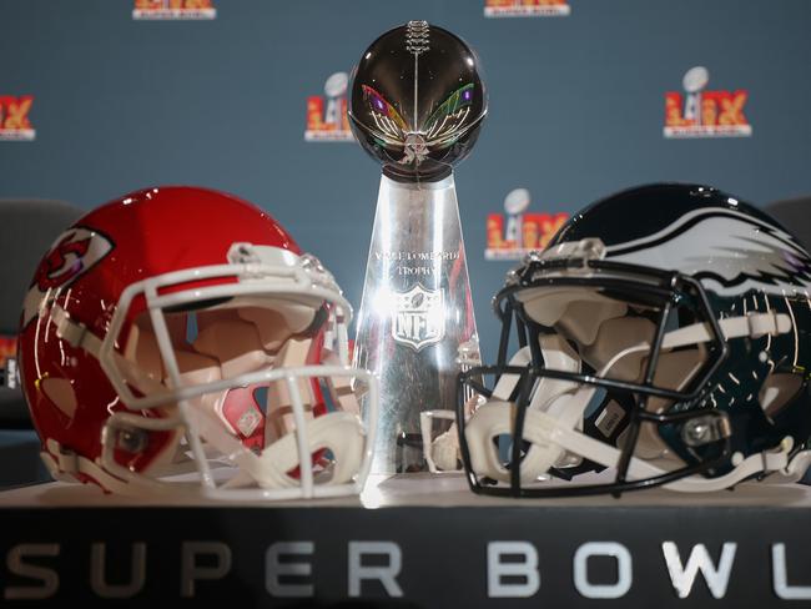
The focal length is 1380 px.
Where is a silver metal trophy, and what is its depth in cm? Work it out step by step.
Pixel: (417, 227)
Opposite edges: (409, 471), (421, 21)
Size in the image = √((421 - 409)² + (471 - 21)²) = 450 px
Physical size ≈ 52.2 cm
Depth = focal length × physical size / size in the image = 1380 × 52.2 / 450 = 160.1 cm
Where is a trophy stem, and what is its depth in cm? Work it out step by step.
Pixel: (414, 313)
Opposite edges: (402, 471), (422, 184)
Size in the image = √((422 - 402)² + (471 - 184)²) = 288 px
Physical size ≈ 33.7 cm
Depth = focal length × physical size / size in the image = 1380 × 33.7 / 288 = 161.5 cm
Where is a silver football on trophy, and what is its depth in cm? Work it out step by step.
Pixel: (418, 101)
Opposite edges: (414, 180), (421, 21)
Size in the image = √((421 - 414)² + (180 - 21)²) = 159 px
Physical size ≈ 18.3 cm
Depth = focal length × physical size / size in the image = 1380 × 18.3 / 159 = 158.8 cm
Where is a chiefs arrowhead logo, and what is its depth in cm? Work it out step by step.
Pixel: (64, 266)
Opposite edges: (23, 326), (97, 232)
Size in the image = √((97 - 23)² + (326 - 232)²) = 120 px
Physical size ≈ 11.9 cm
Depth = focal length × physical size / size in the image = 1380 × 11.9 / 120 = 136.8 cm
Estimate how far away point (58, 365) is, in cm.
133.9
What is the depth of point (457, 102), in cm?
158.9
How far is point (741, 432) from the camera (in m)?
1.310
